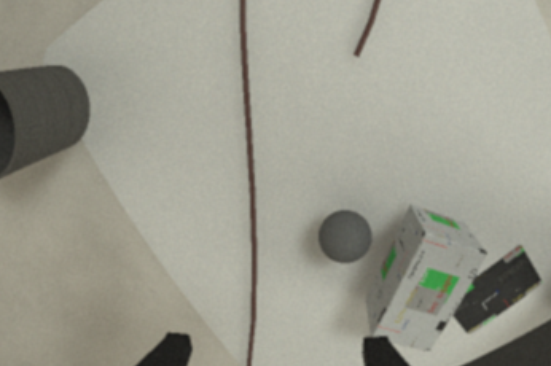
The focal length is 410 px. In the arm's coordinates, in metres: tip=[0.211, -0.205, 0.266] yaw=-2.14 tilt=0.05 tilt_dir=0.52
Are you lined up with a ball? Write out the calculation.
Ball: at (344, 236)
Going straight down, the gripper lands at: (305, 170)
Offset right in the picture ≈ 0.029 m
Offset up in the picture ≈ -0.036 m
Picture right, in the arm's axes = (cos(yaw), sin(yaw)) = (cos(-2.14), sin(-2.14)) = (-0.539, -0.842)
Picture up, in the arm's axes = (-sin(yaw), cos(yaw)) = (0.842, -0.539)
Move = offset right × picture right + offset up × picture up = 0.029 × (-0.539, -0.842) + (-0.036) × (0.842, -0.539) = (-0.046, -0.005) m
New position = tip + move = (0.211, -0.205) + (-0.046, -0.005) = (0.165, -0.210) m
Distance to move = √((-0.046)² + (-0.005)²) = 0.046 m
Lined up (within 0.02 m)? 0.046 ≥ 0.02, so no
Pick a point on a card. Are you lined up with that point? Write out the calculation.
Card: at (497, 290)
Going straight down, the gripper lands at: (305, 170)
Offset right in the picture ≈ 0.172 m
Offset up in the picture ≈ -0.109 m
Picture right, in the arm's axes = (cos(yaw), sin(yaw)) = (cos(-2.14), sin(-2.14)) = (-0.539, -0.842)
Picture up, in the arm's axes = (-sin(yaw), cos(yaw)) = (0.842, -0.539)
Move = offset right × picture right + offset up × picture up = 0.172 × (-0.539, -0.842) + (-0.109) × (0.842, -0.539) = (-0.184, -0.086) m
New position = tip + move = (0.211, -0.205) + (-0.184, -0.086) = (0.027, -0.291) m
Distance to move = √((-0.184)² + (-0.086)²) = 0.203 m
Lined up (within 0.02 m)? 0.203 ≥ 0.02, so no
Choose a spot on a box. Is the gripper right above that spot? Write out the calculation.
Box: at (422, 279)
Going straight down, the gripper lands at: (305, 170)
Offset right in the picture ≈ 0.083 m
Offset up in the picture ≈ -0.061 m
Picture right, in the arm's axes = (cos(yaw), sin(yaw)) = (cos(-2.14), sin(-2.14)) = (-0.539, -0.842)
Picture up, in the arm's axes = (-sin(yaw), cos(yaw)) = (0.842, -0.539)
Move = offset right × picture right + offset up × picture up = 0.083 × (-0.539, -0.842) + (-0.061) × (0.842, -0.539) = (-0.096, -0.037) m
New position = tip + move = (0.211, -0.205) + (-0.096, -0.037) = (0.115, -0.242) m
Distance to move = √((-0.096)² + (-0.037)²) = 0.103 m
Lined up (within 0.02 m)? 0.103 ≥ 0.02, so no
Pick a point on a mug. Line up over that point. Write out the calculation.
Mug: at (37, 112)
Going straight down, the gripper lands at: (305, 170)
Offset right in the picture ≈ -0.177 m
Offset up in the picture ≈ 0.058 m
Picture right, in the arm's axes = (cos(yaw), sin(yaw)) = (cos(-2.14), sin(-2.14)) = (-0.539, -0.842)
Picture up, in the arm's axes = (-sin(yaw), cos(yaw)) = (0.842, -0.539)
Move = offset right × picture right + offset up × picture up = -0.177 × (-0.539, -0.842) + 0.058 × (0.842, -0.539) = (0.144, 0.118) m
New position = tip + move = (0.211, -0.205) + (0.144, 0.118) = (0.355, -0.087) m
Distance to move = √(0.144² + 0.118²) = 0.186 m
Lined up before moving (within 0.02 m)? 0.186 ≥ 0.02, so no
